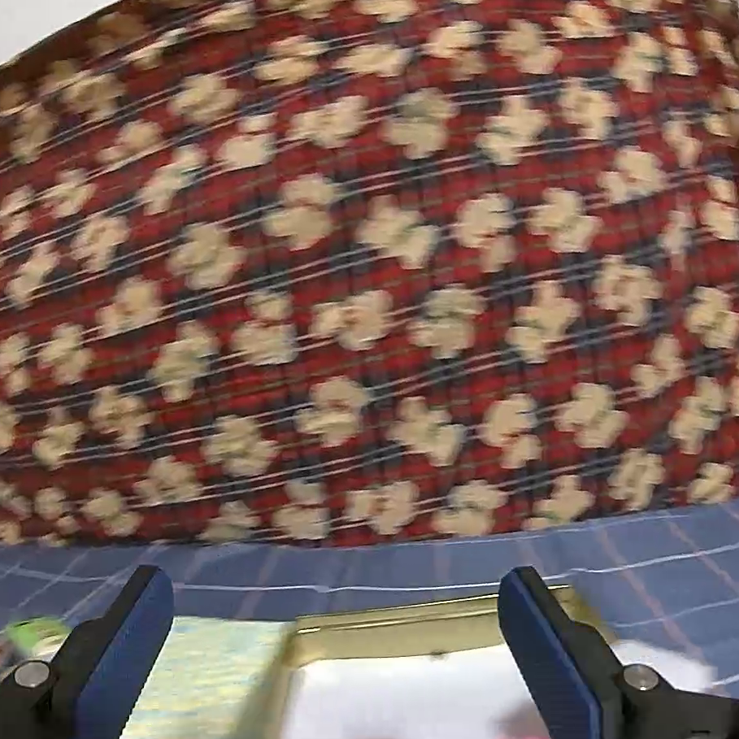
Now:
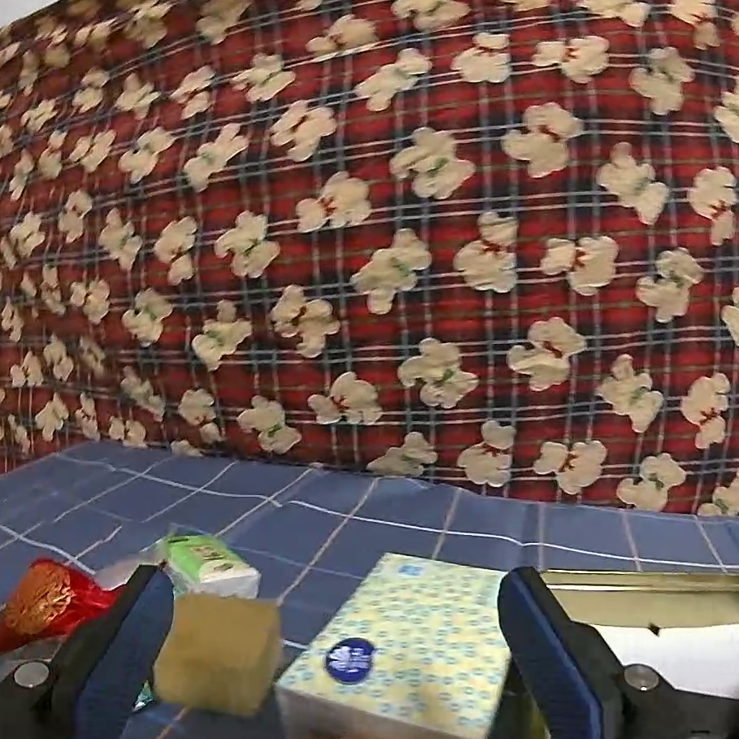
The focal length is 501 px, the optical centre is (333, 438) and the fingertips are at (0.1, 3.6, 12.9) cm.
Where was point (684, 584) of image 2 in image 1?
[456, 611]
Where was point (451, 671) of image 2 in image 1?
[192, 707]
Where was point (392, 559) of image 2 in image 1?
[176, 622]
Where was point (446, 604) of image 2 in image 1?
[202, 654]
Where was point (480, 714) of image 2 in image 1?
out of view
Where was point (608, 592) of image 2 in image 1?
[374, 628]
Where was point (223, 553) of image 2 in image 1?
[60, 630]
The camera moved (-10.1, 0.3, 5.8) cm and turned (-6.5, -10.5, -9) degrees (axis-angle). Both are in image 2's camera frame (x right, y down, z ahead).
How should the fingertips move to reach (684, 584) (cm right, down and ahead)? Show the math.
In image 1: (456, 611)
Lens distortion: too large to triangulate
Depth ~ 25.4 cm
Right of the camera ~ 22.7 cm
Down from the camera ~ 9.5 cm
Offset = (right, down, depth) - fingertips = (22.7, 9.5, 25.4) - (0.1, 3.6, 12.9) = (22.6, 5.9, 12.5) cm
Is that point where the fingertips would close? no
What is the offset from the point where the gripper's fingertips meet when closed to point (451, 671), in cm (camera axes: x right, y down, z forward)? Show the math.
In image 1: (192, 707)
Lens distortion: too large to triangulate
Depth ~ 19.6 cm
Right of the camera ~ 5.1 cm
Down from the camera ~ 10.1 cm
Offset = (right, down, depth) - fingertips = (5.1, 10.1, 19.6) - (0.1, 3.6, 12.9) = (5.0, 6.5, 6.7) cm
Is that point where the fingertips would close? no
